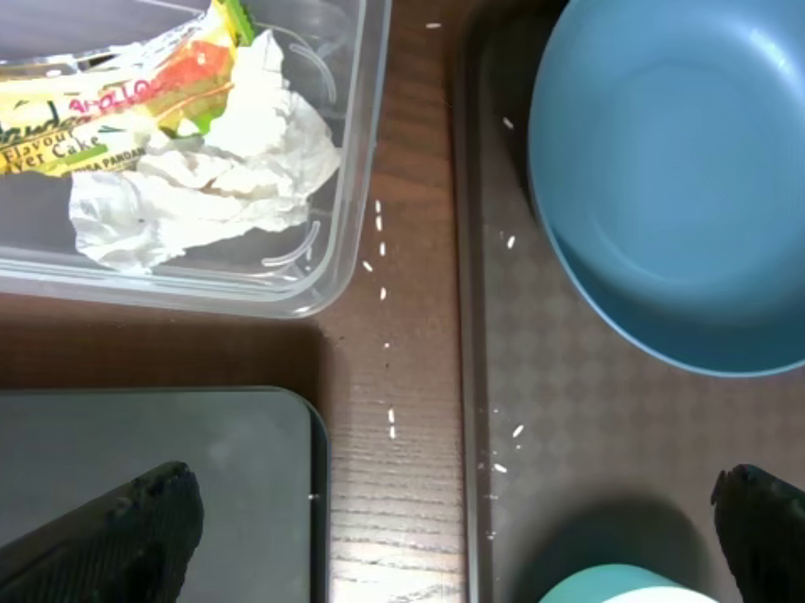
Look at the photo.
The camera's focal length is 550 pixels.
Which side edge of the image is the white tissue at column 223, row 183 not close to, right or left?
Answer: right
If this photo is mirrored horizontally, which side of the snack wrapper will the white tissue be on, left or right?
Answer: left
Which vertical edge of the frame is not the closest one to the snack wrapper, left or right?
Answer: right
